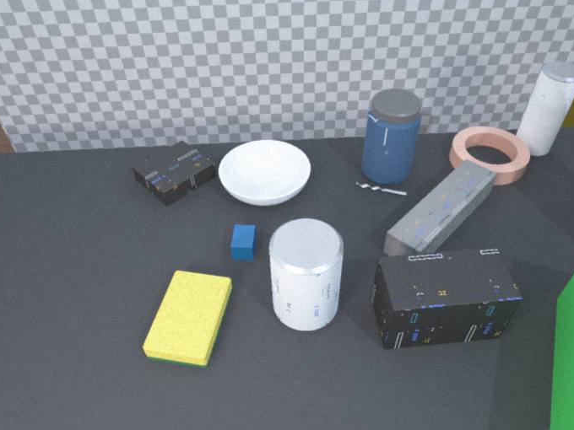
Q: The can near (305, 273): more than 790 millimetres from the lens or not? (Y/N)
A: N
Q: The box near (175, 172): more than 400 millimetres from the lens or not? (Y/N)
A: Y
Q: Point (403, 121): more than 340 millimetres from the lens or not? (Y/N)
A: Y
